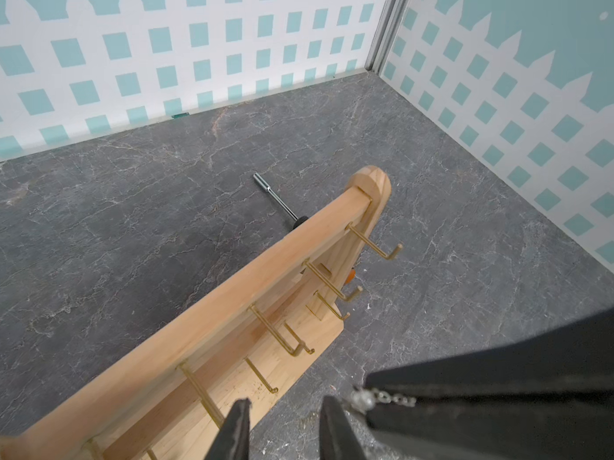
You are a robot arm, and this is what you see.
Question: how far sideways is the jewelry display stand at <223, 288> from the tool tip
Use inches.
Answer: Roughly 1.2 inches left for the jewelry display stand at <223, 288>.

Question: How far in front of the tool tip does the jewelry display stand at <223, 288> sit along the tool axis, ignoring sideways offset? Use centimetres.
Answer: I'd say 6.0 centimetres.

